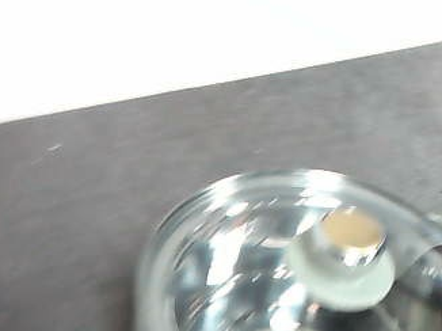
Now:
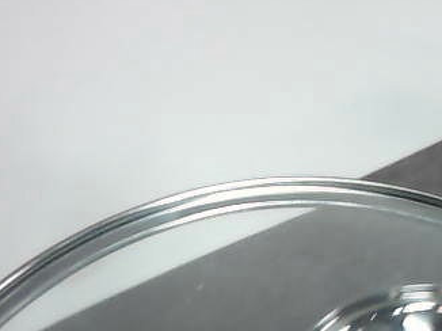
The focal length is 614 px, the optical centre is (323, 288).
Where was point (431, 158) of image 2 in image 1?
[335, 73]
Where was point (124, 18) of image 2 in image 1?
out of view
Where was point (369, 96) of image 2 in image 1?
out of view
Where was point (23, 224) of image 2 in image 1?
out of view
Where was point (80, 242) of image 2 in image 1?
out of view
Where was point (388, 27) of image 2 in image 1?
out of view
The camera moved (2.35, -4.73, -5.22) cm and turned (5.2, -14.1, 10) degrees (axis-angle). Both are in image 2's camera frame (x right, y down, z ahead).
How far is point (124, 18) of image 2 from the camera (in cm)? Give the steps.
Match in image 1: out of view, so can't triangulate
Depth ≈ 60.9 cm
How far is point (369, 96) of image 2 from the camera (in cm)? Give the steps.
Match in image 1: out of view, so can't triangulate
Depth ≈ 85.4 cm
